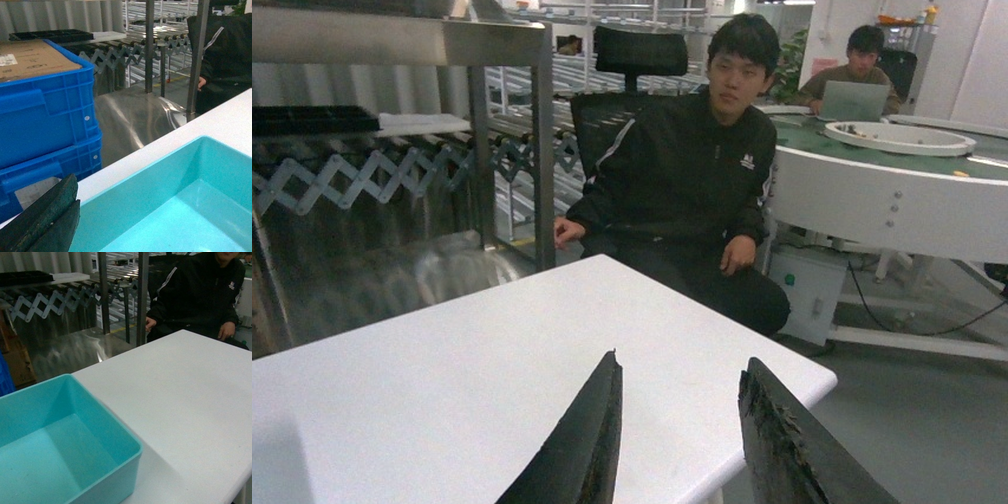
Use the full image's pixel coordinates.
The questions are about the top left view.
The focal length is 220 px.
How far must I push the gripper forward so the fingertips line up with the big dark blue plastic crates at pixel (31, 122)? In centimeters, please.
27.3
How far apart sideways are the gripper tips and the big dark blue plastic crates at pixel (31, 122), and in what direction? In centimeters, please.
left 22.2
